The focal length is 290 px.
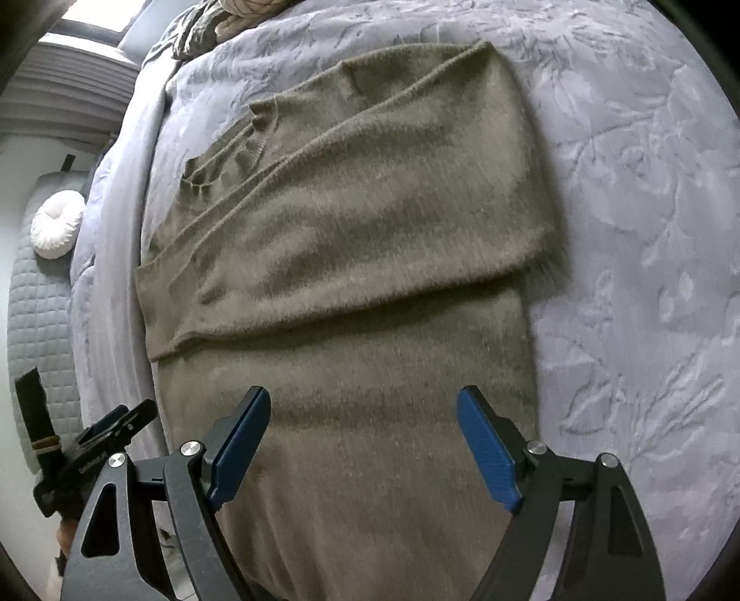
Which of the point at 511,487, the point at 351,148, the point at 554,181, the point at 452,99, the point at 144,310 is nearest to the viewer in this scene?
the point at 511,487

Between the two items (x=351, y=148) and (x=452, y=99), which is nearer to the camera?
(x=452, y=99)

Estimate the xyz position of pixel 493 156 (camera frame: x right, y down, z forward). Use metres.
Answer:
(0.069, -0.084, 0.124)

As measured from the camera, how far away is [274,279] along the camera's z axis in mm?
196

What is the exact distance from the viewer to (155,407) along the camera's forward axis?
0.19m

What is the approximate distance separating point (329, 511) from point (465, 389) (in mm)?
137

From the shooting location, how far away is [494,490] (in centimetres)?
6.7

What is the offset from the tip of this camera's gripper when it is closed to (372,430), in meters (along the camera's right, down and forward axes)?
(0.004, 0.029, 0.022)

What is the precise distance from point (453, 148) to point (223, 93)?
0.32 m

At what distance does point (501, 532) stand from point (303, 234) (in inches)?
8.66

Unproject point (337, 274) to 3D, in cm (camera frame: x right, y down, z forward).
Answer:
(-1.6, -2.3, 17.1)

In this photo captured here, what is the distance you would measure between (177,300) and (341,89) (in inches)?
10.53

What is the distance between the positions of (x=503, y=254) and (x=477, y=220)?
0.02 meters

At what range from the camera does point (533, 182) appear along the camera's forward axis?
11.1cm

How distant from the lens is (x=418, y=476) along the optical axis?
0.440 feet

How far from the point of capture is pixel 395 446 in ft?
0.47

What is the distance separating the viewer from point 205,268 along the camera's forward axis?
243mm

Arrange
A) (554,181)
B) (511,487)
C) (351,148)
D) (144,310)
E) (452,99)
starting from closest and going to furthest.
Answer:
(511,487)
(554,181)
(452,99)
(351,148)
(144,310)

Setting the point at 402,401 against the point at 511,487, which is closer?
the point at 511,487

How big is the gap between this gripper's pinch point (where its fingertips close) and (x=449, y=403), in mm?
42

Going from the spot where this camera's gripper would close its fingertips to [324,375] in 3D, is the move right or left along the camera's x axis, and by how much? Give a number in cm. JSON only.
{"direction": "left", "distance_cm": 2.5}

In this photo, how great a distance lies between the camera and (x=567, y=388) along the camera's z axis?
0.10 m

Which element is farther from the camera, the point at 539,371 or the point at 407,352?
the point at 407,352

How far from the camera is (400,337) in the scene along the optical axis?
0.488 feet

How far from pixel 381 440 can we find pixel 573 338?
113 millimetres

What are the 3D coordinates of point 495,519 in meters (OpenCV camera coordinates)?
(0.069, 0.108, 0.109)

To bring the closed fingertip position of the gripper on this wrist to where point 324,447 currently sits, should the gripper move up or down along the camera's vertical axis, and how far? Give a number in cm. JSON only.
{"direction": "down", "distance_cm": 4.9}
